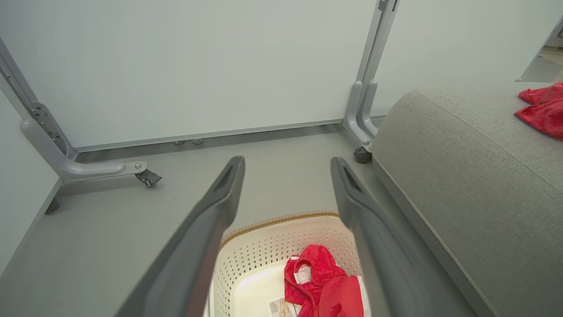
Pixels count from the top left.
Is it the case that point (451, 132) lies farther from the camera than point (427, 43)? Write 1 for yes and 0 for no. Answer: 0
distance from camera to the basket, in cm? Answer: 41.9 centimetres
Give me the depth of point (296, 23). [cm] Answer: 60.1 centimetres
